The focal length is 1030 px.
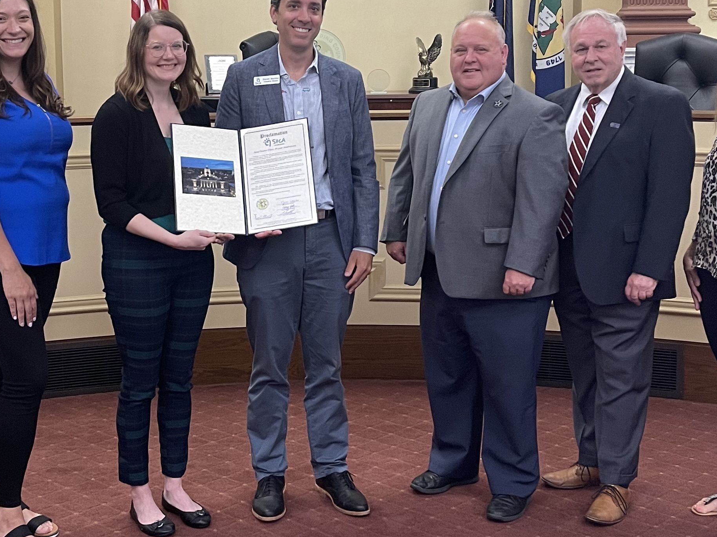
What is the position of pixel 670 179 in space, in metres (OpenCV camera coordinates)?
(0.85, -0.25, 2.87)

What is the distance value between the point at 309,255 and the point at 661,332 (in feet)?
6.47

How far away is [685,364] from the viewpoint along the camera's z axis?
4303 mm

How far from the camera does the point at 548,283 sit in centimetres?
297

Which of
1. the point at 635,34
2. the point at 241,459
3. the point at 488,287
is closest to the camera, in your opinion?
the point at 488,287

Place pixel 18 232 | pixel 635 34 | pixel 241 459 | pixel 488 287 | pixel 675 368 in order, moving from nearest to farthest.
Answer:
pixel 18 232, pixel 488 287, pixel 241 459, pixel 675 368, pixel 635 34

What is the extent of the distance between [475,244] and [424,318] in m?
0.37

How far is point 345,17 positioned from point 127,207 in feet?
12.6

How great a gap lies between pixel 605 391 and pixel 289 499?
0.98 metres

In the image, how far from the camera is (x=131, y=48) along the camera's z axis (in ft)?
8.72

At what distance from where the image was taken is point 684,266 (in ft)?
9.90

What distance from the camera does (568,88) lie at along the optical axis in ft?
10.3

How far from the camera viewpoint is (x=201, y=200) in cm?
268

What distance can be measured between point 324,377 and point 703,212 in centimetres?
116

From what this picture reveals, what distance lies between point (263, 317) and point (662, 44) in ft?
11.3

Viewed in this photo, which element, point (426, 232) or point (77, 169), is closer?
point (426, 232)

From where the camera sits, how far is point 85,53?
6.10m

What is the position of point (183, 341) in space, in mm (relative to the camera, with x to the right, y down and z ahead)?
(-474, 195, 2796)

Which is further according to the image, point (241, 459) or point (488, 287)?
point (241, 459)

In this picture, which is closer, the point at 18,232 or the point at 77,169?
the point at 18,232

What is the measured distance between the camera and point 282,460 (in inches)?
120

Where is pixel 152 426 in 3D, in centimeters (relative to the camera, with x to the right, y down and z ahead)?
(-76, 58, 381)

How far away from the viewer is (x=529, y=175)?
2863 mm
